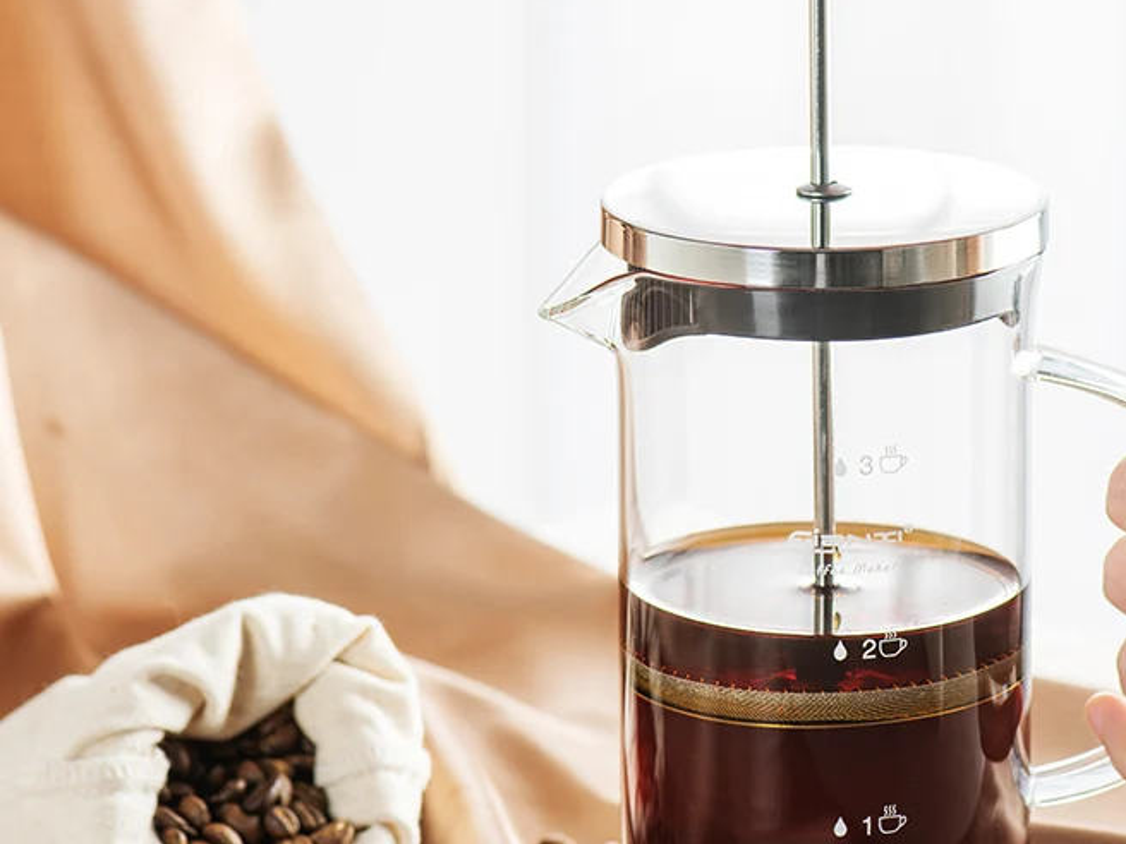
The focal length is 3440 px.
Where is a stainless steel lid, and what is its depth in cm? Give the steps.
Location: (865, 223)
Edges: (601, 220), (1044, 220)
Size in pixels = 1044 - 601 = 443 px
Physical size ≈ 9.7 cm
Depth = focal length · physical size / size in pixels = 3440 · 9.7 / 443 = 75.3 cm
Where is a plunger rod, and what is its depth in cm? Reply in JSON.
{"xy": [823, 194], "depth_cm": 76.0}
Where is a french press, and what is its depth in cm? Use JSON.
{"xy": [824, 577], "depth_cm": 77.5}
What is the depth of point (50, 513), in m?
1.043
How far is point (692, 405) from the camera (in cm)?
79.2
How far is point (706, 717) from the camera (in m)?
0.768
